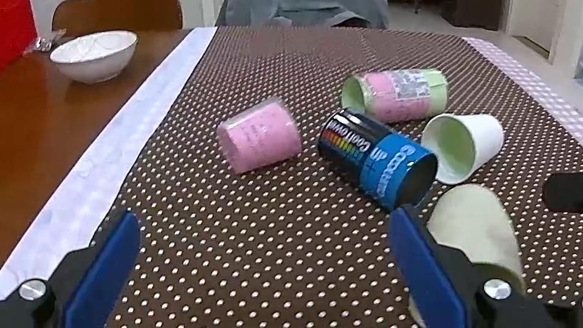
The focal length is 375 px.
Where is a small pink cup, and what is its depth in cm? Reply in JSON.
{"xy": [259, 139], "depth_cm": 36.5}
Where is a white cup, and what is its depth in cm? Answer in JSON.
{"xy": [463, 145], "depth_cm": 35.6}
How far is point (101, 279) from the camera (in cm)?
8.4
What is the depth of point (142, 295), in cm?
25.1
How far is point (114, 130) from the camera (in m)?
0.464
